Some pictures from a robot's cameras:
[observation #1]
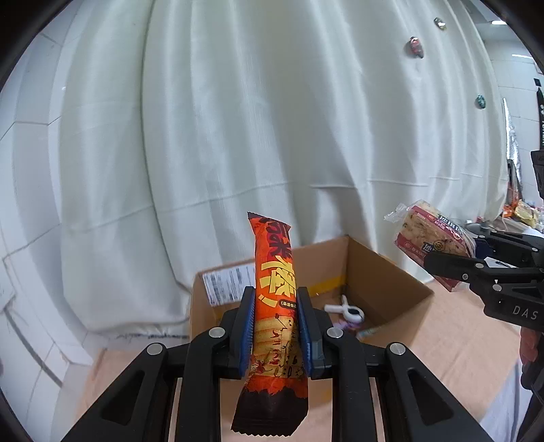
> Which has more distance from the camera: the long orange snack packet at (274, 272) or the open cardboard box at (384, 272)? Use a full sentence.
Of the pair the open cardboard box at (384, 272) and the long orange snack packet at (274, 272), the one farther out is the open cardboard box.
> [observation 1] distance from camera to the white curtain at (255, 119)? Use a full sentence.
Along the camera's viewing axis, the white curtain at (255, 119) is 32.3 cm out.
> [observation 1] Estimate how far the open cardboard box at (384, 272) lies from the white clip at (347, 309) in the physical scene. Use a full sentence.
The Euclidean distance from the white clip at (347, 309) to the open cardboard box at (384, 272) measures 12.8 cm.
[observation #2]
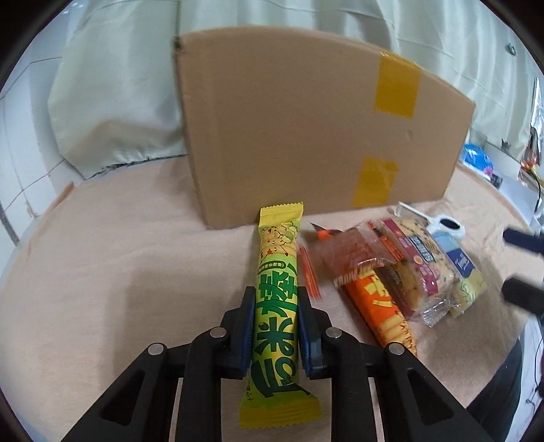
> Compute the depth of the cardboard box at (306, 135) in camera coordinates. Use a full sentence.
In this image, the depth of the cardboard box at (306, 135) is roughly 13.9 cm.
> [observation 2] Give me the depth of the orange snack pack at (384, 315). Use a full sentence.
The orange snack pack at (384, 315) lies at roughly 10.5 cm from the camera.
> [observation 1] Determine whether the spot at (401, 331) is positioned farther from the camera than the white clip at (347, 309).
Nope
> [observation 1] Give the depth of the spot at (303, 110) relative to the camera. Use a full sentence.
The image puts the spot at (303, 110) at a depth of 31.0 cm.
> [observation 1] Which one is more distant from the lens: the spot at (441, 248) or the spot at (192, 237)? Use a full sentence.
Checking the spot at (441, 248) against the spot at (192, 237), the farther from the camera turns out to be the spot at (192, 237).
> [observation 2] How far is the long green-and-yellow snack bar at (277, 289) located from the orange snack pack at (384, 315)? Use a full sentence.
As the crow flies, the long green-and-yellow snack bar at (277, 289) to the orange snack pack at (384, 315) is 6.6 cm.
